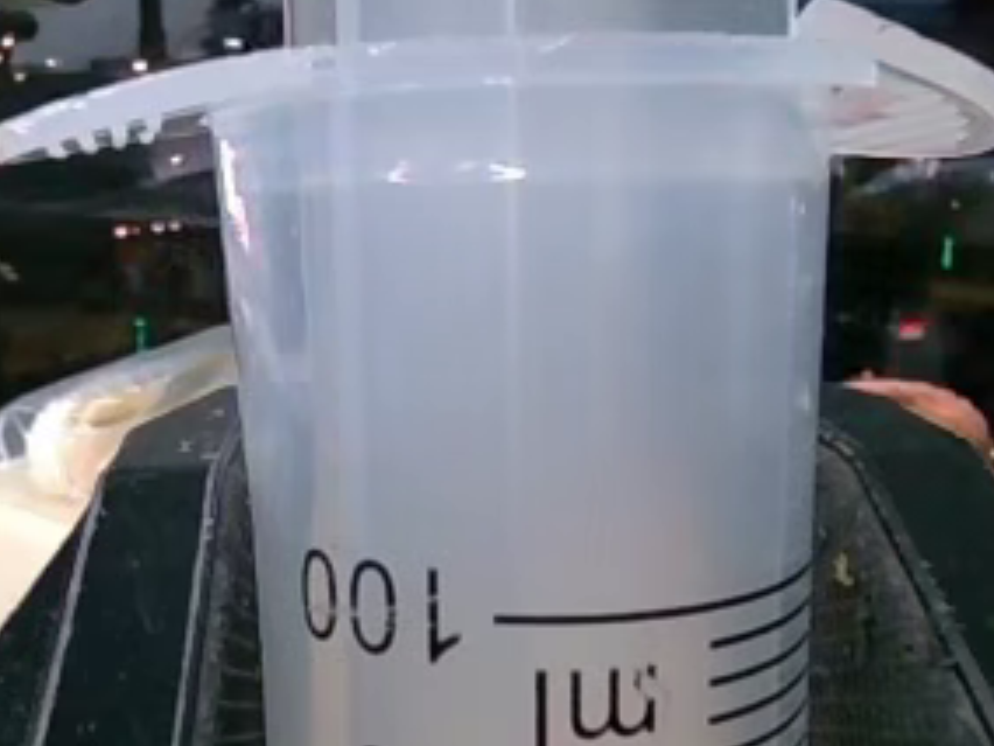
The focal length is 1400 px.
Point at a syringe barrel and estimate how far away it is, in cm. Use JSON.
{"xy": [530, 292], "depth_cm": 6.8}
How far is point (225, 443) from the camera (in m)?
0.083
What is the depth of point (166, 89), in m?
0.076
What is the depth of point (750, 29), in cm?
7.3
